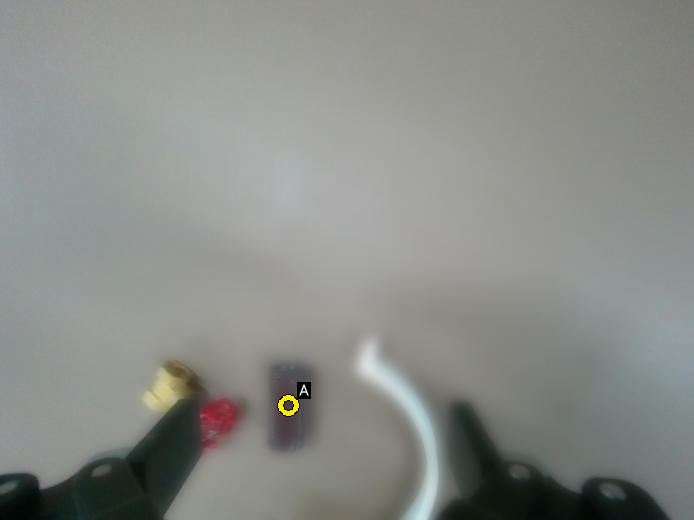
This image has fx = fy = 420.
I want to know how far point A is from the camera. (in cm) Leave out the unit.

30.7

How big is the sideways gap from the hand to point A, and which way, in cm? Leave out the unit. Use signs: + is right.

-3.6

